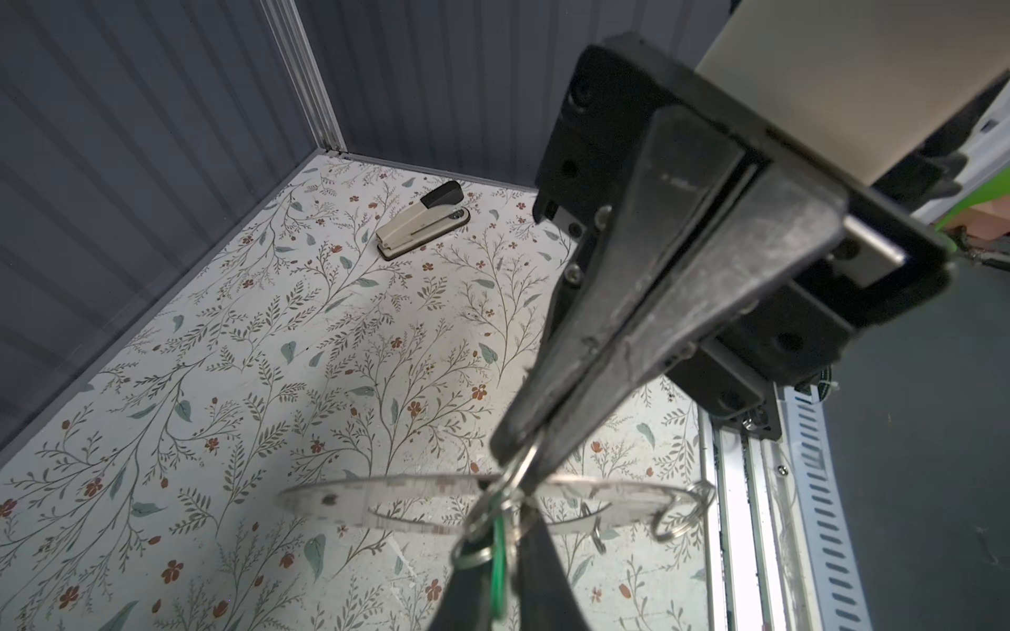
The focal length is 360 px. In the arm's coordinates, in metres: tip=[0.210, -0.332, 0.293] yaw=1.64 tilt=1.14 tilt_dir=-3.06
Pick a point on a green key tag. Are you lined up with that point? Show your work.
Green key tag: at (497, 571)
Where the gripper would land if it went straight down: (502, 521)
Gap right in the image ≈ 0.000 m
Gap up in the image ≈ -0.012 m
Image right, in the arm's axes = (cos(yaw), sin(yaw)) = (cos(1.64), sin(1.64)) = (-0.069, 0.998)
Image up, in the arm's axes = (-sin(yaw), cos(yaw)) = (-0.998, -0.069)
Move = gap right · image right + gap up · image up = 0.000 · (-0.069, 0.998) + (-0.012) · (-0.998, -0.069) = (0.012, 0.001) m
Target = tip + move = (0.210, -0.332) + (0.012, 0.001) = (0.222, -0.331) m
Distance to move = √(0.012² + 0.001²) = 0.012 m
Lined up (within 0.02 m)? 0.012 < 0.02, so yes
